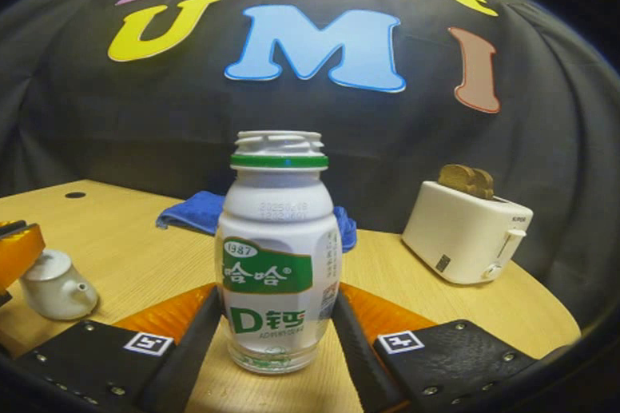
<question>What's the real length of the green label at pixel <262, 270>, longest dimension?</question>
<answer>38 mm</answer>
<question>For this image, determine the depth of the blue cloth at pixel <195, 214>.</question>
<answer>451 mm</answer>
